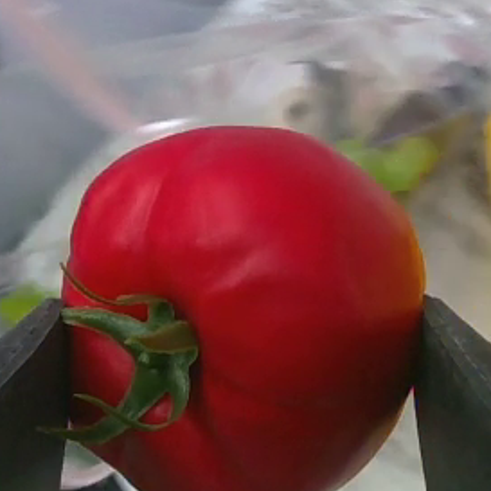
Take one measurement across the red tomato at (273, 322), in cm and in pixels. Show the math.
Physical size ~ 6.4 cm
Edge pixels: (69, 322), (419, 322)
Size in pixels = 419 - 69 = 350 px
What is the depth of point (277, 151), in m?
0.127
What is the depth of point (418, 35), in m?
0.501
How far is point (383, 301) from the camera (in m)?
0.123
